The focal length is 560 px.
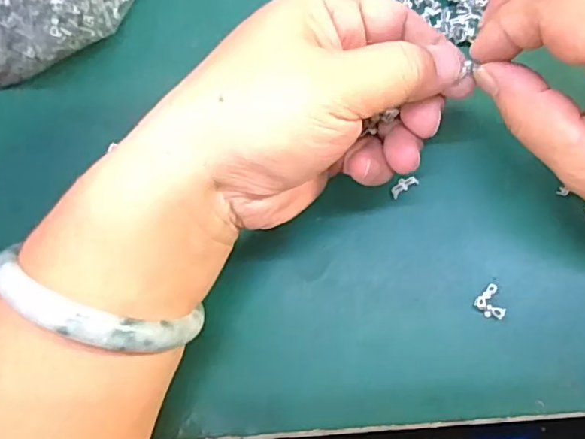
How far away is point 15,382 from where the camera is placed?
0.19 metres

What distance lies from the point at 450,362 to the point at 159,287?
0.12 m

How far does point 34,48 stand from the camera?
0.884 ft

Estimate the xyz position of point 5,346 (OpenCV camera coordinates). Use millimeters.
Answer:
(-84, 38, 191)

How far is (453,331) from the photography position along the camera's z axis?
0.23 m

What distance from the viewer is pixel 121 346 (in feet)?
0.62

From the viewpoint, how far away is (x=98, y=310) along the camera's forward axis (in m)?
0.19

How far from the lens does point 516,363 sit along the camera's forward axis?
0.726 ft

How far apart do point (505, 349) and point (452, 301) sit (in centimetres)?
3.0

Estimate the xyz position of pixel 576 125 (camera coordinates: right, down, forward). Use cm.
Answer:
(9.6, -3.2, 17.4)

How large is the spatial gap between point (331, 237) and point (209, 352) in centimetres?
7.0

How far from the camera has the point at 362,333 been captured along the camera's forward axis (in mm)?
239

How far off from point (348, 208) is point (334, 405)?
0.08m

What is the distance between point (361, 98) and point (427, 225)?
0.279 feet

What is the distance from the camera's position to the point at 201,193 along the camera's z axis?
186 millimetres

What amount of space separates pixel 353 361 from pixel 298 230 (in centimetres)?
6.2

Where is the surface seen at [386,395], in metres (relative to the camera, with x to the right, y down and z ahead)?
(0.041, 0.073, 0.231)

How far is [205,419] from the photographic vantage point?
0.24 metres
